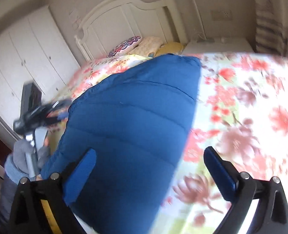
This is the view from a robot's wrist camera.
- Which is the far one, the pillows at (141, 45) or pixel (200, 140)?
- the pillows at (141, 45)
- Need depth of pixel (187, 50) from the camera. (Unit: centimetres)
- 76.0 centimetres
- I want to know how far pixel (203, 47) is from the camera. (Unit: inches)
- 28.4 inches
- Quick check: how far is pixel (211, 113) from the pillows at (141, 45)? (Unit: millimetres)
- 923 millimetres
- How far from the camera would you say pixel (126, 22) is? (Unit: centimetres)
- 102.5 centimetres
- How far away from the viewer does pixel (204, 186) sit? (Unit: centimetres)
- 14.6 centimetres
